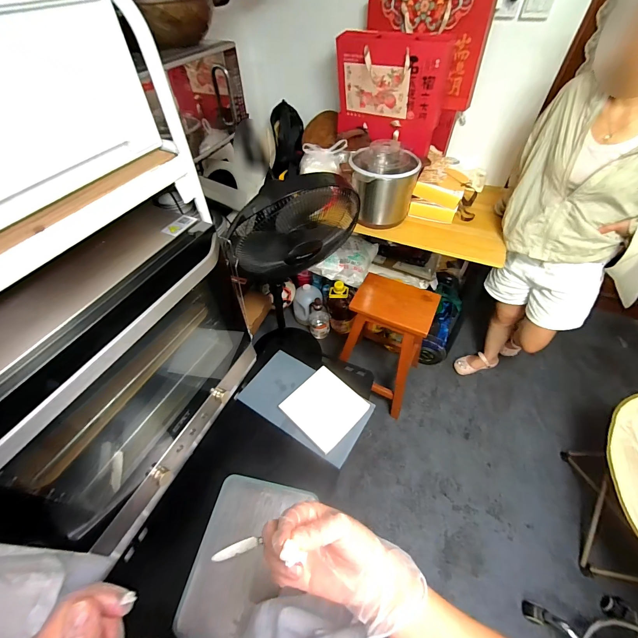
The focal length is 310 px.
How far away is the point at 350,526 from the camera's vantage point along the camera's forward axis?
0.285 metres

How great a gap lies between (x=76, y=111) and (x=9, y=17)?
0.394 ft

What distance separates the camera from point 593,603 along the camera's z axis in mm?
1154

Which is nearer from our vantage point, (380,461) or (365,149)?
(365,149)

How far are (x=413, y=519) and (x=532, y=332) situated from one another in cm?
93.1

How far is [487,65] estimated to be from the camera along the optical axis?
1.241m

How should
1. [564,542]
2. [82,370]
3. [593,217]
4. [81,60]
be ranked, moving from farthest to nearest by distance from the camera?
[564,542] > [593,217] > [81,60] > [82,370]

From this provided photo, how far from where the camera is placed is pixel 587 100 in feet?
2.990

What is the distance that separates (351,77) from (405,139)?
0.322 m

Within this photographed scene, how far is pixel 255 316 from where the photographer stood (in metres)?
1.534

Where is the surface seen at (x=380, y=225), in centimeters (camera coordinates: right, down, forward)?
(25.8, -39.2, 131.2)

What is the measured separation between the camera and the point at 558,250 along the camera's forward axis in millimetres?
1103

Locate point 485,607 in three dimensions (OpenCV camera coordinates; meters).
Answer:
(0.593, 1.027, 1.108)

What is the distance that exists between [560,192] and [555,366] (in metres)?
1.256

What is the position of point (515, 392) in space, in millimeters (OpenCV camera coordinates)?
(1035, 387, 1643)

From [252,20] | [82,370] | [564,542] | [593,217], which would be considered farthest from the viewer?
[252,20]

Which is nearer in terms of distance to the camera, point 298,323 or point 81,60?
point 81,60

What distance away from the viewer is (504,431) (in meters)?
1.501

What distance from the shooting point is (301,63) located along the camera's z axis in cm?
153.0

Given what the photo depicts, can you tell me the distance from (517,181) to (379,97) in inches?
24.69

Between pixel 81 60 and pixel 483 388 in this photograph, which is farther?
pixel 483 388

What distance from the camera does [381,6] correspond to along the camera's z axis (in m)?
1.187

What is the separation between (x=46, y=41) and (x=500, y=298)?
1572mm
